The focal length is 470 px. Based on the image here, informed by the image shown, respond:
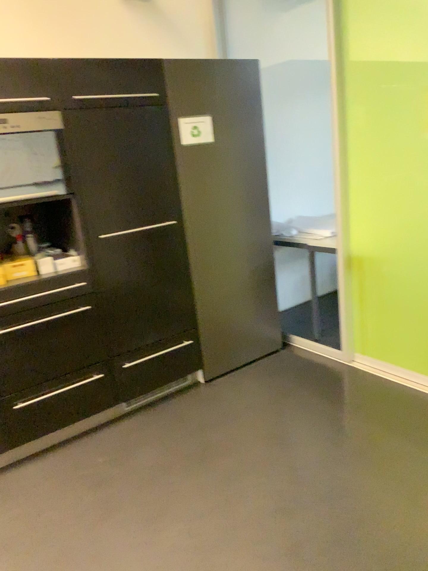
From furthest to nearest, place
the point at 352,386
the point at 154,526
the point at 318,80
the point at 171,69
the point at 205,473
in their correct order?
the point at 318,80 → the point at 352,386 → the point at 171,69 → the point at 205,473 → the point at 154,526

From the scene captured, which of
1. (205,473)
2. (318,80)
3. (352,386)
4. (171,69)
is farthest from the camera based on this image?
(318,80)

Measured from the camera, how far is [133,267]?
2.59 meters

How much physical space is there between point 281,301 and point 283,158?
1200 millimetres

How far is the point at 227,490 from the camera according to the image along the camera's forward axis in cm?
200

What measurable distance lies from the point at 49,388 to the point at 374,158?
2072mm

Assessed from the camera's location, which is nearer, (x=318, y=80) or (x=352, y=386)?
(x=352, y=386)

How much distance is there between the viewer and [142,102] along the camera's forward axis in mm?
2459

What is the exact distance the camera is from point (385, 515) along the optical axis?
1.78m

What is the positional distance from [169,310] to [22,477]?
3.70ft

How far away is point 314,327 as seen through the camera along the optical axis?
12.0 feet

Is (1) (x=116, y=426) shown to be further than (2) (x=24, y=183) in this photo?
Yes

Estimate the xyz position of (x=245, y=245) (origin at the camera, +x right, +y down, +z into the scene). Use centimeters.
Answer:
(21, -22, 304)

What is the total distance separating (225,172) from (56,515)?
1.99 m

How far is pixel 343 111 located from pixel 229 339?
4.98 feet

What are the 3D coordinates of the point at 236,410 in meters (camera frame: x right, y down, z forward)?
(0.13, 0.73, 2.63)

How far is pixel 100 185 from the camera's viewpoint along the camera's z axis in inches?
94.6

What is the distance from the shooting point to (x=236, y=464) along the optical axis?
217cm

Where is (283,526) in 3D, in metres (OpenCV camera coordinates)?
(0.26, 0.93, 1.78)

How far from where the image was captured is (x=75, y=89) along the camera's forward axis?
88.3 inches

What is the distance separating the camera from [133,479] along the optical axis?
2139 mm

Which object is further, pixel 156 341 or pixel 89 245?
pixel 156 341

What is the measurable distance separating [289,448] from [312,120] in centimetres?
288
